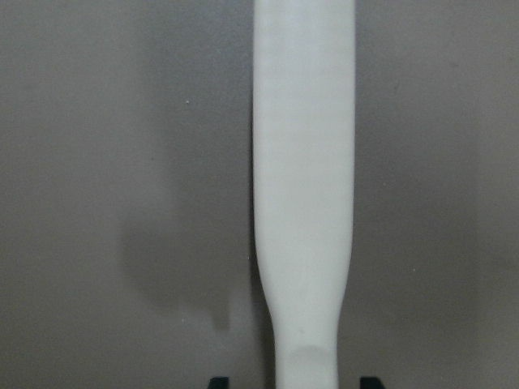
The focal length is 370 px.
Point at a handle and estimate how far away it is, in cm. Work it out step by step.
Location: (304, 163)
Opposite edges: (254, 194), (353, 194)
Span in pixels = 353 - 254 = 99 px
Real span ~ 4.3 cm
Depth = focal length * real span / span in pixels = 370 * 4.3 / 99 = 16.1 cm
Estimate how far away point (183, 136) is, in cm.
19.8
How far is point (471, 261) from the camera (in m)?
0.200
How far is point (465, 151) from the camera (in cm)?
19.9
